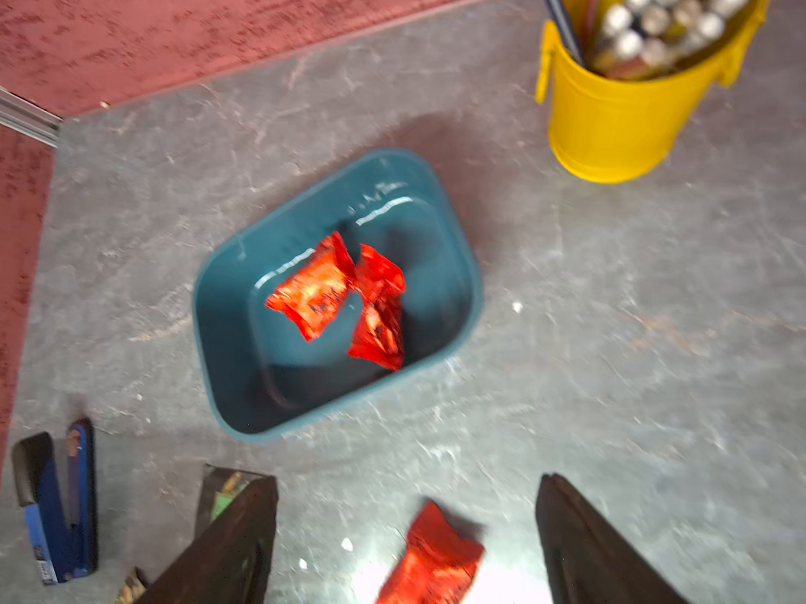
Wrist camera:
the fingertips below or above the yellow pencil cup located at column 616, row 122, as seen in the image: below
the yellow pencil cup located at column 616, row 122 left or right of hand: right
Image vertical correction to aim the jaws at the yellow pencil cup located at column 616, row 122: up
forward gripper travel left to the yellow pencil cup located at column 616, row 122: 18 centimetres
